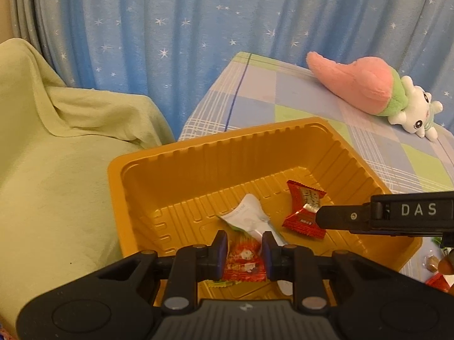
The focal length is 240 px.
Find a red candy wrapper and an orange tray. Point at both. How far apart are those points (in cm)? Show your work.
Red candy wrapper: pixel (307, 197), depth ≈ 25.4 cm
Orange tray: pixel (172, 192), depth ≈ 24.5 cm
Offset in the image plane ≈ 14.7 cm
Depth offset = 25.4 - 24.5 = 0.9 cm
Straight-line distance = √(offset in the image plane² + depth offset²) = √(14.7² + 0.9²) = 14.7 cm
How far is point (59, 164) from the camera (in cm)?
63.6
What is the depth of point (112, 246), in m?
0.527
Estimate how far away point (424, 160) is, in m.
0.423
